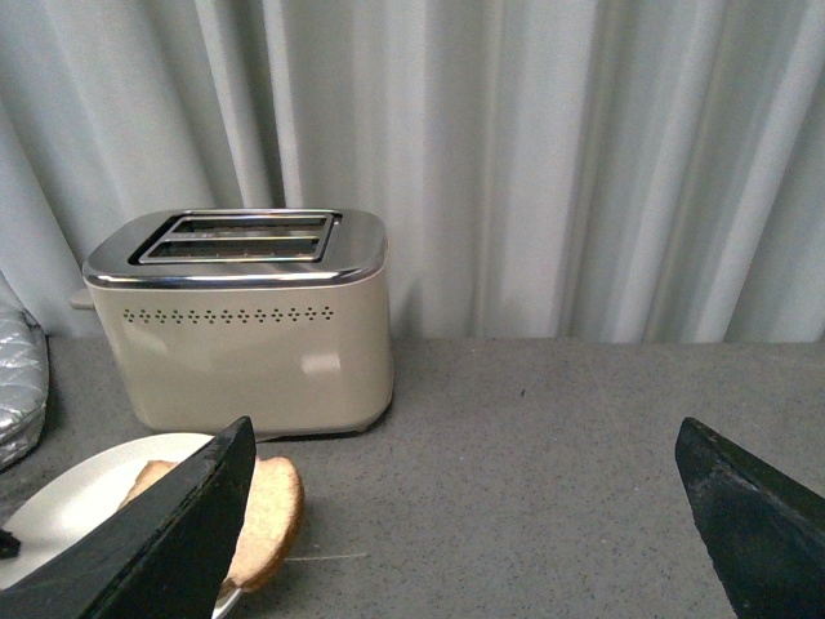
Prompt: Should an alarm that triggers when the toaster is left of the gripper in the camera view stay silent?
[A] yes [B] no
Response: B

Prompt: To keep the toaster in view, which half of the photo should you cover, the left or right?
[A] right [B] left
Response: A

